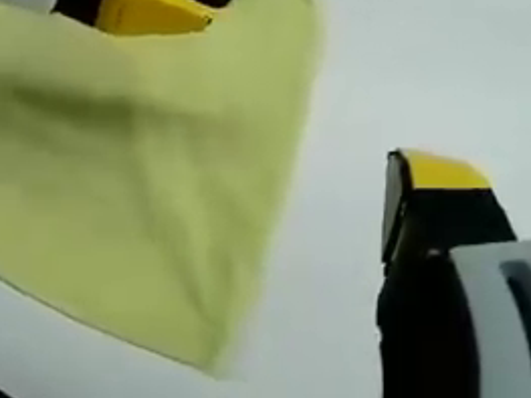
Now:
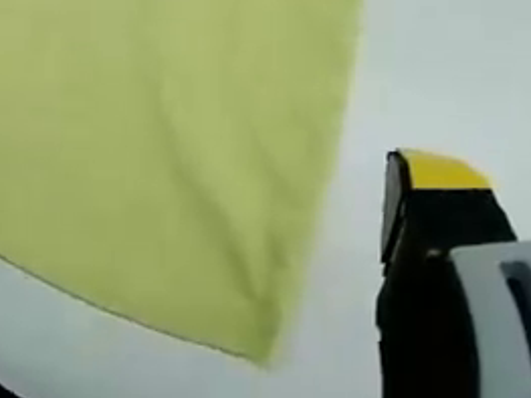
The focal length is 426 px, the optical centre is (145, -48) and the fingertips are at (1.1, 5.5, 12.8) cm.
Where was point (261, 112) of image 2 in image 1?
[219, 145]
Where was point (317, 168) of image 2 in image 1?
[272, 197]
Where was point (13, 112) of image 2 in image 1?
[0, 141]
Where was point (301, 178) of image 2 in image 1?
[256, 206]
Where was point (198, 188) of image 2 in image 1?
[159, 214]
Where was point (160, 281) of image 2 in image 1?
[123, 296]
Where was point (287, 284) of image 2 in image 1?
[235, 302]
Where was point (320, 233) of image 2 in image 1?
[270, 257]
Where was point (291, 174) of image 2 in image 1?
[246, 202]
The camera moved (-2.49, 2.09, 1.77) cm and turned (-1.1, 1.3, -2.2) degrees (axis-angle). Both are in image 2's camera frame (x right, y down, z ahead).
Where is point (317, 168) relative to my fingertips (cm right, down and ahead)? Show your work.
Match in image 1: (272, 197)
Lens distortion: too large to triangulate
Estimated depth ~ 15.6 cm
Right of the camera ~ 7.4 cm
Down from the camera ~ 9.3 cm
From the fingertips = (right, down, depth) - fingertips = (7.4, 9.3, 15.6) - (1.1, 5.5, 12.8) = (6.3, 3.8, 2.8) cm
Is that point where the fingertips would close? no
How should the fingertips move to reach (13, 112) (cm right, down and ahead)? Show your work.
Match in image 1: (0, 141)
Lens distortion: too large to triangulate
Estimated depth ~ 20.5 cm
Right of the camera ~ -7.0 cm
Down from the camera ~ 8.4 cm
From the fingertips = (right, down, depth) - fingertips = (-7.0, 8.4, 20.5) - (1.1, 5.5, 12.8) = (-8.1, 2.9, 7.7) cm
Is that point where the fingertips would close? no
